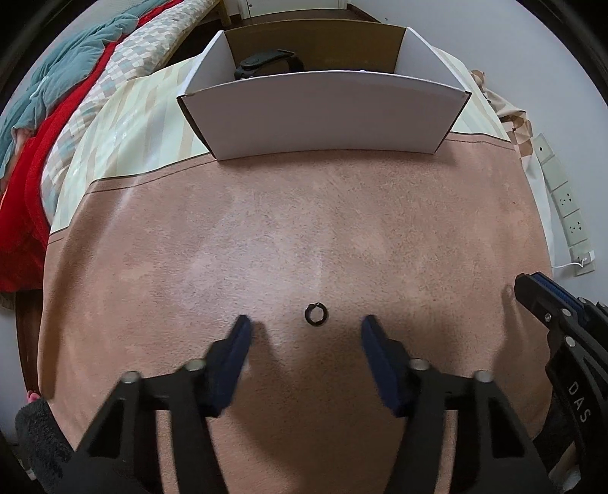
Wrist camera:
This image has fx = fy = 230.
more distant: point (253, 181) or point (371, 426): point (253, 181)
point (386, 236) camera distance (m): 0.145
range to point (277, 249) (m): 0.146
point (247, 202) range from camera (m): 0.155
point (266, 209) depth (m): 0.153
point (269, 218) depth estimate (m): 0.151
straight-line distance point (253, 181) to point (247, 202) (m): 0.017
